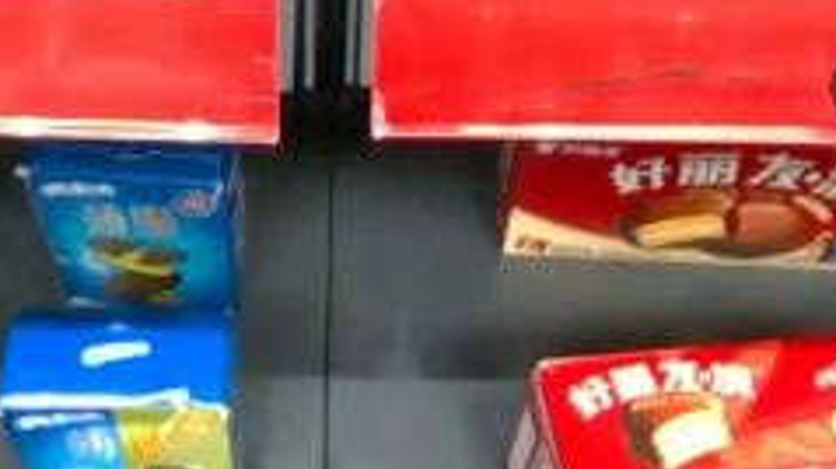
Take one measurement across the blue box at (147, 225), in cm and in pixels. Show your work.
Physical size ≈ 10.3 cm
Endpoints: (43, 225), (239, 225)
Size in pixels = 239 - 43 = 196 px
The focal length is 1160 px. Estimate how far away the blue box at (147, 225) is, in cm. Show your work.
Distance from the camera = focal length * physical size / size in pixels = 1160 * 10.3 / 196 = 61.0 cm
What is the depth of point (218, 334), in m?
0.510
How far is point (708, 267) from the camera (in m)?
0.663
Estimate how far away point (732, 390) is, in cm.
51.6
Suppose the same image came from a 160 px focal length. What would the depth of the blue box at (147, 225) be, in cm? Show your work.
Distance from the camera = focal length * physical size / size in pixels = 160 * 10.3 / 196 = 8.4 cm
